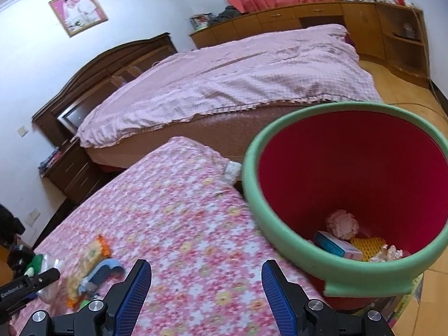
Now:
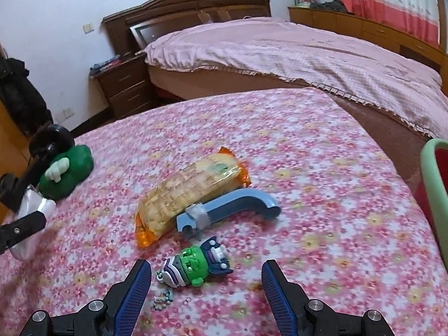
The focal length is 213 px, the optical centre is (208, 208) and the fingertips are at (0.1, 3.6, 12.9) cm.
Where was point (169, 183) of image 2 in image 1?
[75, 269]
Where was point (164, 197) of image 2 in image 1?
[73, 279]
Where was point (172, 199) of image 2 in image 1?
[75, 279]
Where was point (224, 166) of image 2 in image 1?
[93, 250]
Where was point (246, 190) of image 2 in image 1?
[103, 261]
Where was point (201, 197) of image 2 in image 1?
[86, 273]
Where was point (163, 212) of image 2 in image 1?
[73, 287]
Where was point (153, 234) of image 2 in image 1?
[72, 300]
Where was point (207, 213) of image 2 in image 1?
[89, 281]
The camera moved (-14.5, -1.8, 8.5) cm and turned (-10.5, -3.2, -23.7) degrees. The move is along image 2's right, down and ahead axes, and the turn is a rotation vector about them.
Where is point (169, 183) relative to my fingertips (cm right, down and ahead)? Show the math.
Match in image 1: (75, 269)
Lens distortion: too large to triangulate
Estimated depth ≈ 16.7 cm
Right of the camera = (x - centre x) · depth / focal length = (169 - 208) · 16.7 / 213 = -3.1 cm
Down from the camera = (y - centre y) · depth / focal length = (183 - 208) · 16.7 / 213 = -2.0 cm
From the fingertips = (right, down, depth) - fingertips = (-3.1, -2.0, 16.7) - (0.1, 3.6, 12.9) = (-3.2, -5.6, 3.8) cm
If I closed now, would that point be between the fingertips? no
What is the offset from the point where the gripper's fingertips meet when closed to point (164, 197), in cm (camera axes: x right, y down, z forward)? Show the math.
Match in image 1: (73, 279)
Lens distortion: too large to triangulate
Estimated depth ≈ 15.9 cm
Right of the camera = (x - centre x) · depth / focal length = (164 - 208) · 15.9 / 213 = -3.3 cm
Down from the camera = (y - centre y) · depth / focal length = (197 - 208) · 15.9 / 213 = -0.8 cm
From the fingertips = (right, down, depth) - fingertips = (-3.3, -0.8, 15.9) - (0.1, 3.6, 12.9) = (-3.4, -4.4, 3.0) cm
If I closed now, would that point be between the fingertips? no
